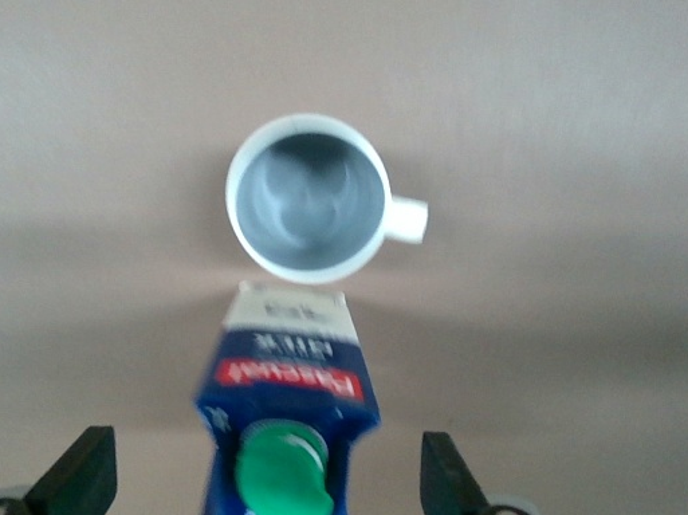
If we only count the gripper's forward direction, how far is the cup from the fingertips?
20.3 centimeters.
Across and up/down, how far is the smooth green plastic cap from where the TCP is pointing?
Right by 0.3 centimeters, down by 1.0 centimeters.
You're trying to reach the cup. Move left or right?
Right.
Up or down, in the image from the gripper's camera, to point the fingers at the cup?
Up.
